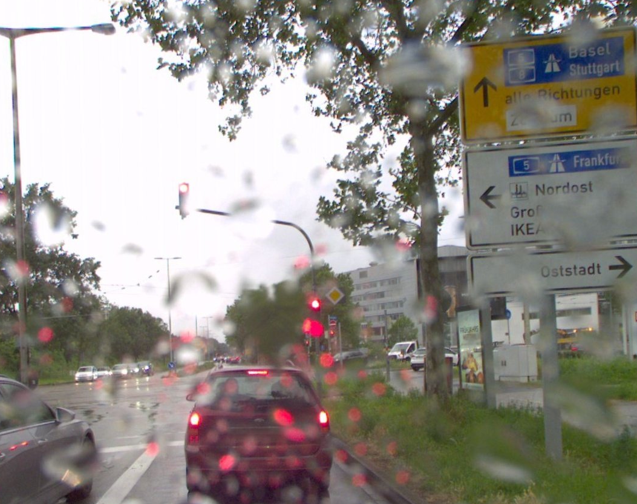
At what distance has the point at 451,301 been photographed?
7412 mm

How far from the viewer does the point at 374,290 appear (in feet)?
24.5

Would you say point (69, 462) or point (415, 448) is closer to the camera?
point (69, 462)

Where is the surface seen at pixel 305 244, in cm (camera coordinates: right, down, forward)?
(-48, -17, 1719)

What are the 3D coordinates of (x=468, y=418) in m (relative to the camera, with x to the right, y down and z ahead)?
(2.38, 2.68, 9.68)

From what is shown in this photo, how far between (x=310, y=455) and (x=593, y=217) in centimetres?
421

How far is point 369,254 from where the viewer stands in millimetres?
7552

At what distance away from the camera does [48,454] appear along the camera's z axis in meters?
4.65

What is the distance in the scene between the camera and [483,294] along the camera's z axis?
23.7ft

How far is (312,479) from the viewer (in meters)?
6.12

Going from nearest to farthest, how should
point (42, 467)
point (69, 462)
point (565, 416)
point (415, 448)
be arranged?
point (42, 467)
point (69, 462)
point (415, 448)
point (565, 416)

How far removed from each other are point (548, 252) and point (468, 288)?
3.12ft

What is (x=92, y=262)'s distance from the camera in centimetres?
6516

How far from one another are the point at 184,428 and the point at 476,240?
398cm

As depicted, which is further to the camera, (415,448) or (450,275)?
(415,448)

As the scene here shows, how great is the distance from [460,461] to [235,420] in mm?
2723

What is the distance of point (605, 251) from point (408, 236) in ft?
7.05

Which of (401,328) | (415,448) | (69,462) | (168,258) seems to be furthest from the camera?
(168,258)

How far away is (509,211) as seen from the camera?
7.37 m

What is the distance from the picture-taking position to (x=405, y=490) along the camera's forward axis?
242 inches

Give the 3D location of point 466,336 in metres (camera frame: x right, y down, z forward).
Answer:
(1.72, 1.02, 7.29)

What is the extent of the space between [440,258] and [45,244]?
66563 millimetres

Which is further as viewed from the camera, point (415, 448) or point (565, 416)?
point (565, 416)
